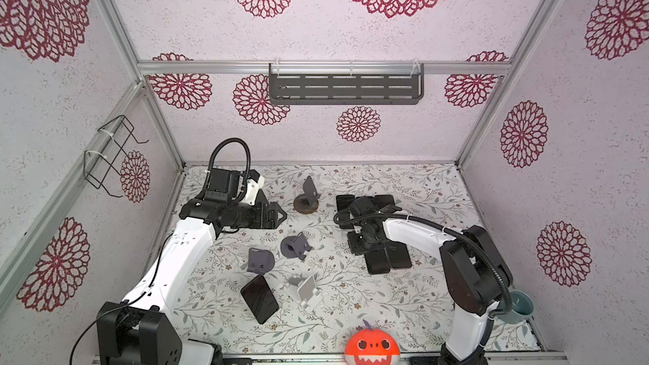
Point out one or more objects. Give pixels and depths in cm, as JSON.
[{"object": "front-left phone on white stand", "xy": [259, 298], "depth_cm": 104.1}, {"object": "grey phone stand", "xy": [261, 262], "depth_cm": 90.6}, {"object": "red shark plush toy", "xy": [372, 354], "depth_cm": 70.7}]
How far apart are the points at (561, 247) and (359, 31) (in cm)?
82.2
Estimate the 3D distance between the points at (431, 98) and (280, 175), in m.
0.63
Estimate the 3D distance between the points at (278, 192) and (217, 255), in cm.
32.3
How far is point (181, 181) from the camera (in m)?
1.21
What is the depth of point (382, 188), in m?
1.16
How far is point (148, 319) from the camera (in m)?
0.41
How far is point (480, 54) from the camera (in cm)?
94.1
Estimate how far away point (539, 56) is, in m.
0.88
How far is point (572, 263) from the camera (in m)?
0.77
